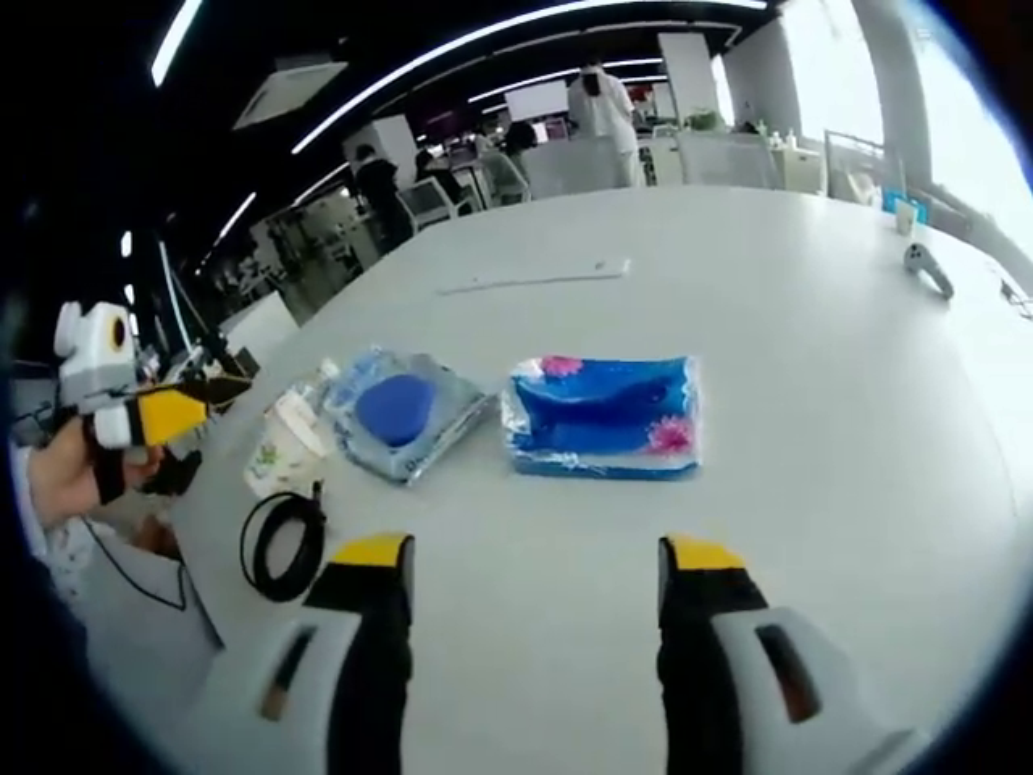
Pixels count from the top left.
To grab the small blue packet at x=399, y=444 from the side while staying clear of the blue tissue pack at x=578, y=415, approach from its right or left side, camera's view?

left

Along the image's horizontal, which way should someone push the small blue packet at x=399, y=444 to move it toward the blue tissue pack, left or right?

right

